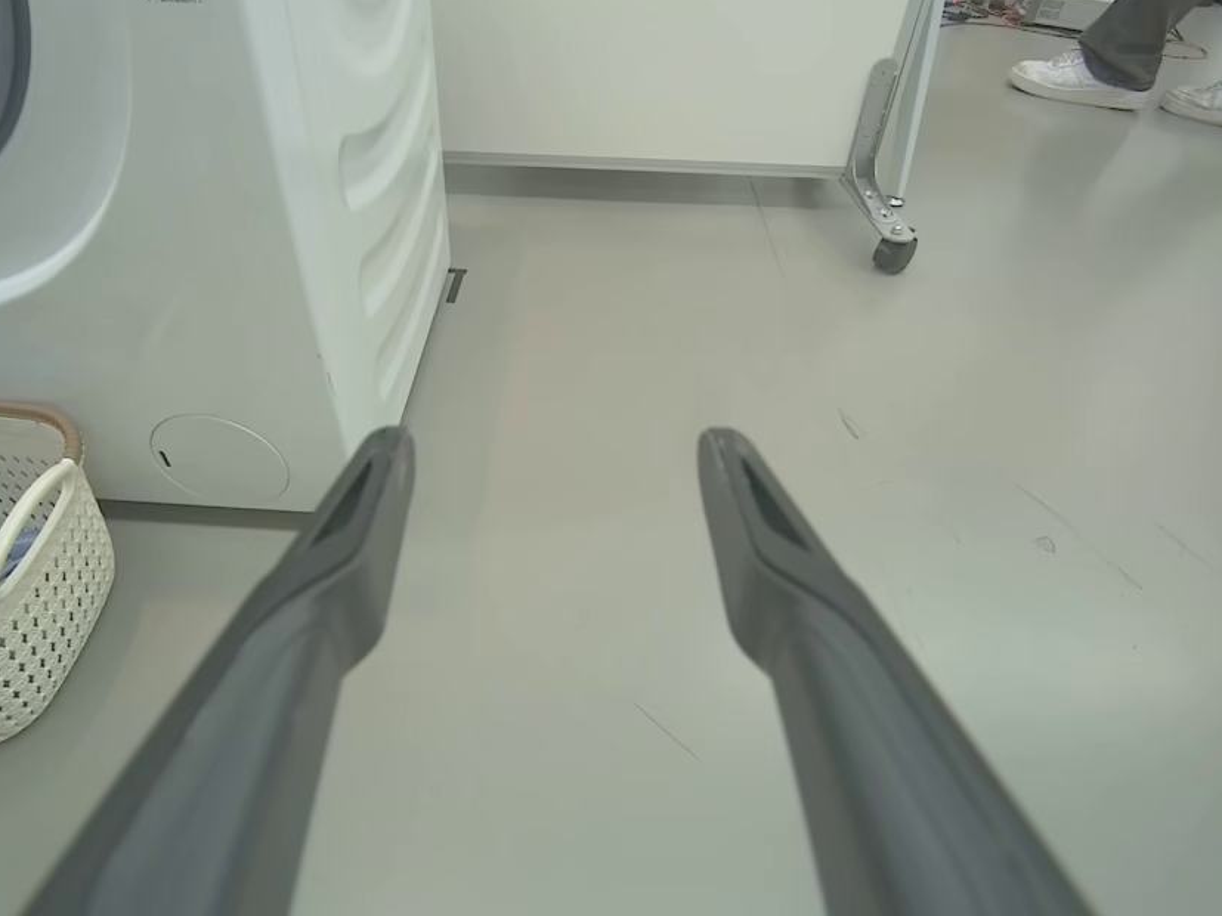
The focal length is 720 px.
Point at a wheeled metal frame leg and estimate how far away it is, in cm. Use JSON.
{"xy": [878, 204], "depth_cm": 102.2}
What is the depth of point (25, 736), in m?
0.509
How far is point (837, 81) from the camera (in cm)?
98.4
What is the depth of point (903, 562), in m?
0.625
